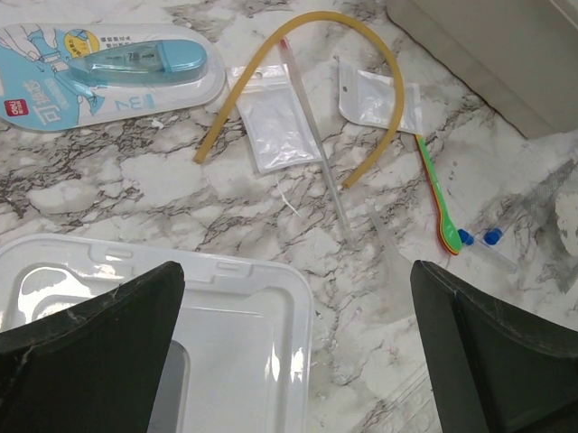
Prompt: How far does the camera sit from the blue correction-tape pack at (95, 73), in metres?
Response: 0.288 metres

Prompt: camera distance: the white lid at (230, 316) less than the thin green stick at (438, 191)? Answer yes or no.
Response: Yes

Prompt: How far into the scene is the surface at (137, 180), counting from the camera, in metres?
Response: 0.294 metres

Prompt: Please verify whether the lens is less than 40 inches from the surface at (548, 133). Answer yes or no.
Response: Yes

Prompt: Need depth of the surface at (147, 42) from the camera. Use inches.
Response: 11.8 inches

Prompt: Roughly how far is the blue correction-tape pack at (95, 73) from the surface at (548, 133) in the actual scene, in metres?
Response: 0.459 metres

